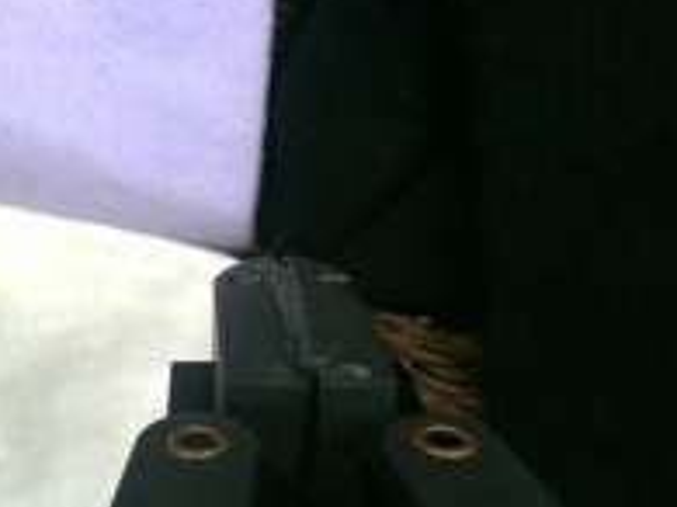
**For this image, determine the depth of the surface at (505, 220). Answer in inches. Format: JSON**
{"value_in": 4.9}

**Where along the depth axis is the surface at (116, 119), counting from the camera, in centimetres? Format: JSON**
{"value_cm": 13.9}

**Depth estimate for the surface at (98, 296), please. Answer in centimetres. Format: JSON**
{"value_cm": 11.8}

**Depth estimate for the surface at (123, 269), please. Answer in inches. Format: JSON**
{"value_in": 4.4}

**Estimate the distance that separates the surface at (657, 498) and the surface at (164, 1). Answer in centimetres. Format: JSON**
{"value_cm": 11.5}

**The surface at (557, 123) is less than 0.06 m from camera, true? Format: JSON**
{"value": false}

